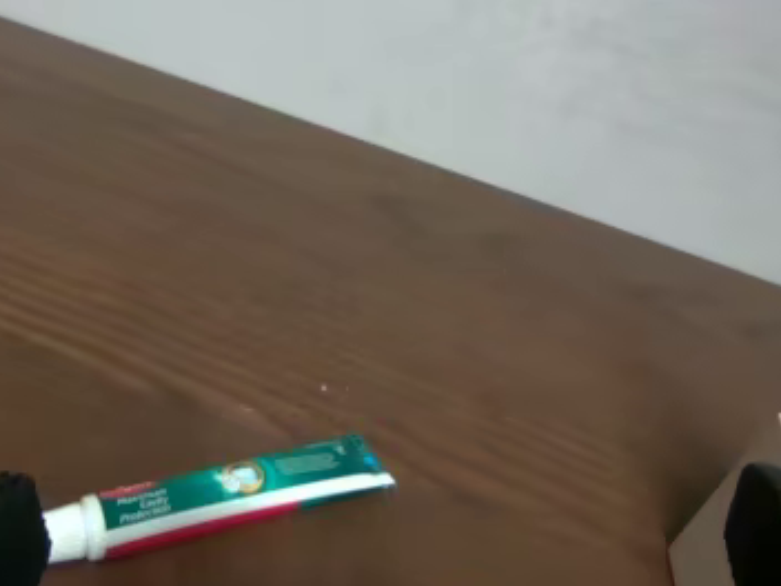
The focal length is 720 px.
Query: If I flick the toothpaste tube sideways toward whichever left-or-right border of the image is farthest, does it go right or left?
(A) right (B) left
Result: A
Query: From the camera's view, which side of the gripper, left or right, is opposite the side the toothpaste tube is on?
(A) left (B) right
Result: B
